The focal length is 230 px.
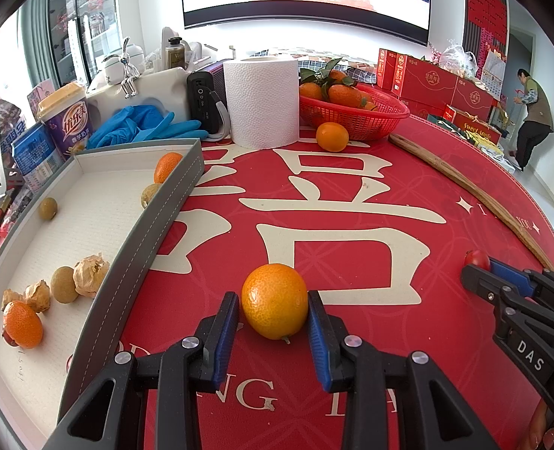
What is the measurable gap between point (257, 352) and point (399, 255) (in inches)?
4.61

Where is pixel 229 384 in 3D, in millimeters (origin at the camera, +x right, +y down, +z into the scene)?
(-24, 80, 95)

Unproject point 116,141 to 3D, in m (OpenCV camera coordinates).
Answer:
(-0.198, -0.109, 0.223)

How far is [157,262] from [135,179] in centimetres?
12.2

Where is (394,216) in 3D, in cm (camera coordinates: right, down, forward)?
(9.9, -0.9, 17.7)

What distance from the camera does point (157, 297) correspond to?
127mm

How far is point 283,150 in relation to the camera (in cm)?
24.5

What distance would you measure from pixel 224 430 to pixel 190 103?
317mm

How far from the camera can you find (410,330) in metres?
0.11

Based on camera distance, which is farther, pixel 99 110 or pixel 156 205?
pixel 99 110

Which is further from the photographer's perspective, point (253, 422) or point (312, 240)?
point (312, 240)

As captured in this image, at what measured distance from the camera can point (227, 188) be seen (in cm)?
19.9

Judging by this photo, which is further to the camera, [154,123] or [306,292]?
[154,123]

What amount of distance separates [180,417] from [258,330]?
0.06 m

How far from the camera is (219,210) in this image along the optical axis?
0.18 meters

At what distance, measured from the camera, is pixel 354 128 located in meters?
0.24

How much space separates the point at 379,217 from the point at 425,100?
1460 mm

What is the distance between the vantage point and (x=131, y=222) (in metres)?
0.17

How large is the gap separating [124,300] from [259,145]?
0.20 m

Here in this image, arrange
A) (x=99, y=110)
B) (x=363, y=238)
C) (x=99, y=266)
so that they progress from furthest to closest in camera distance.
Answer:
(x=99, y=110) → (x=363, y=238) → (x=99, y=266)

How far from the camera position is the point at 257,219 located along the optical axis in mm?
172

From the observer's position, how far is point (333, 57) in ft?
4.05

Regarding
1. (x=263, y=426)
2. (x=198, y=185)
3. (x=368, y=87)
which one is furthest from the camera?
(x=368, y=87)
